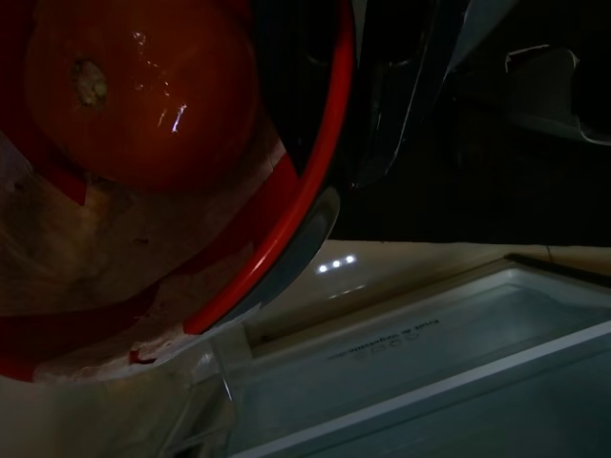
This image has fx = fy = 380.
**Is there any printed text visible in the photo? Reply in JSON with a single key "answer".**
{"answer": "yes"}

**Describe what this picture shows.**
A dim view of a round orange-red item that looks like a tomato in a red-rimmed container, with dark gripper parts beside it and what looks like a clear fridge drawer below.

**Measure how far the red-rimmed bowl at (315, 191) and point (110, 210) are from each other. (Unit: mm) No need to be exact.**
About 105 mm.

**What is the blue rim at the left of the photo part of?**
The rim is red, not blue, and it is part of the round container holding the orange-red item.

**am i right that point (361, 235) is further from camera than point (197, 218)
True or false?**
True.

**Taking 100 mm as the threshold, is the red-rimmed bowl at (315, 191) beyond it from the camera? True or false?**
False.

